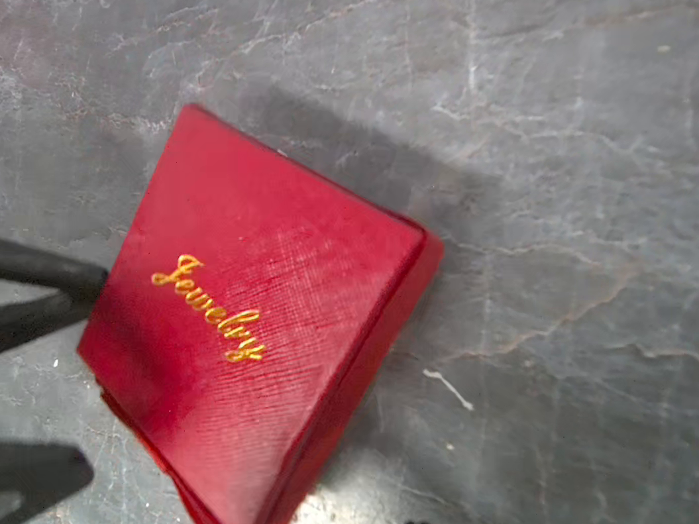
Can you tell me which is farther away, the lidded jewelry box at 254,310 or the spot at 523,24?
the spot at 523,24
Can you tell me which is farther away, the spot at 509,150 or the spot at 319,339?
the spot at 509,150
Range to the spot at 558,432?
0.113m
